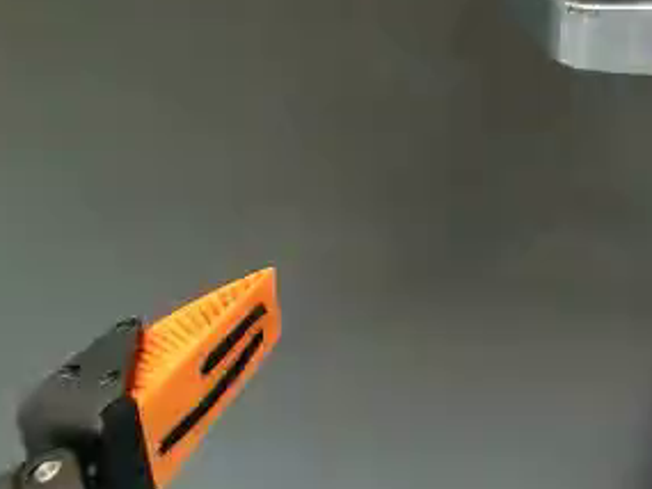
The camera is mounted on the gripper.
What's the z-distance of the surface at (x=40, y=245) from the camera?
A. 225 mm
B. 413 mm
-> B. 413 mm
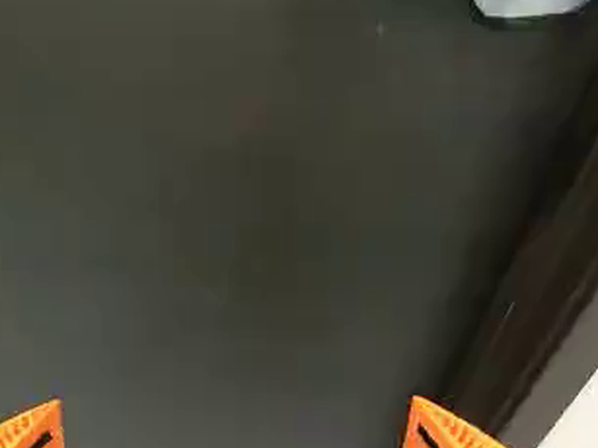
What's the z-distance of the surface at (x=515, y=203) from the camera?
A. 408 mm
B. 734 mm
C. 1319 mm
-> A. 408 mm
